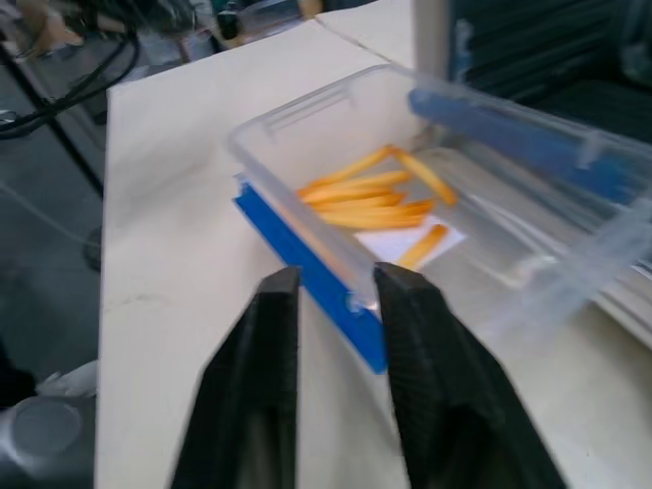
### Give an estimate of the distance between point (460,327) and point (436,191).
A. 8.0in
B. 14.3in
A

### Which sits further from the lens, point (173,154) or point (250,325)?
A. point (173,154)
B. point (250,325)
A

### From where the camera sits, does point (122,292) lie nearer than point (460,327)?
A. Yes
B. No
B

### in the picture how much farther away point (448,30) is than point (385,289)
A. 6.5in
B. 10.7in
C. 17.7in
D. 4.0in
A

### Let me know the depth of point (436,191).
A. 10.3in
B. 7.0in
A

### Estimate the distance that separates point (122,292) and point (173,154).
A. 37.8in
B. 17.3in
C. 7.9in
C

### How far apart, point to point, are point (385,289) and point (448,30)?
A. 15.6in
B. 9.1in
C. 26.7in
B

